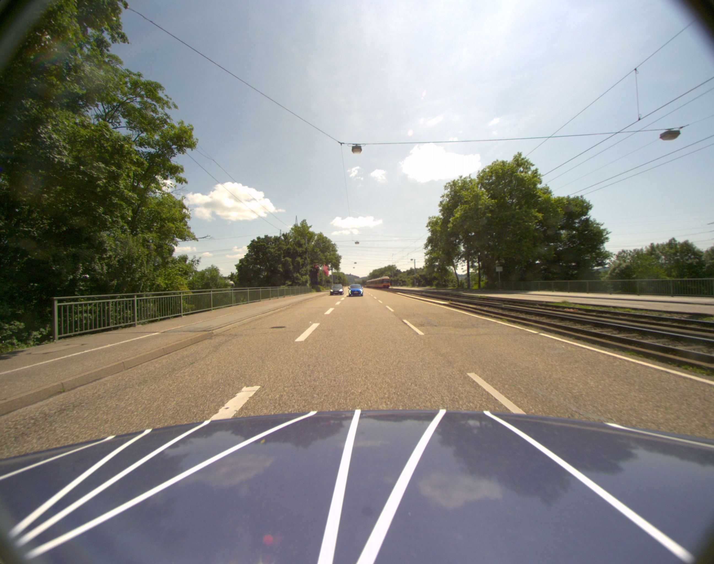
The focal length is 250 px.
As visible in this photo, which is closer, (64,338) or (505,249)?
(64,338)

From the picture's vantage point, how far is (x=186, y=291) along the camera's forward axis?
14.7m

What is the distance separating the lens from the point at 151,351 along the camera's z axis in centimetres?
622

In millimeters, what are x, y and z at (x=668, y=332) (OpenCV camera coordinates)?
(9247, 1422, 7477)

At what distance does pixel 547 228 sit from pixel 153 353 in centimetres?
4963

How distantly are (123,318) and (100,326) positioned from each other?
0.82m

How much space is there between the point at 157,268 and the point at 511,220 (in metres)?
40.7

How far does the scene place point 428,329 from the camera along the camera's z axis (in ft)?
29.1

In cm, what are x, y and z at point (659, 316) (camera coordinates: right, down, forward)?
(1182, 125, 984)

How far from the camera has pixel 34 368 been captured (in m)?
5.07

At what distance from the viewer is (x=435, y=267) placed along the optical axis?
64.6 metres

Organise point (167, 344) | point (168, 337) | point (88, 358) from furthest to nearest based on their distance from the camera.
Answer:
point (168, 337) → point (167, 344) → point (88, 358)

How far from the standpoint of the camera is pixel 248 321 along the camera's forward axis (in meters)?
10.7

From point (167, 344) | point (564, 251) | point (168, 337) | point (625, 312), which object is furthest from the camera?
point (564, 251)

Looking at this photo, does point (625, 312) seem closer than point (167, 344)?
No

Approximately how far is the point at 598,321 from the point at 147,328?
57.2 feet

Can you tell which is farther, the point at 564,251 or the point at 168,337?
the point at 564,251

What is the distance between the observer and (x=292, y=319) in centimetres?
1204

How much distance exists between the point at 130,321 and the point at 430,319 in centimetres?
1173

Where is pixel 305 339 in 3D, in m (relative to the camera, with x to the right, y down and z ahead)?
(-1.61, 1.66, 7.64)

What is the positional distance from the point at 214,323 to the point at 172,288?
6.96 m

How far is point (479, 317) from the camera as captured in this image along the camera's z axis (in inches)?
420

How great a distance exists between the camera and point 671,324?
867 cm
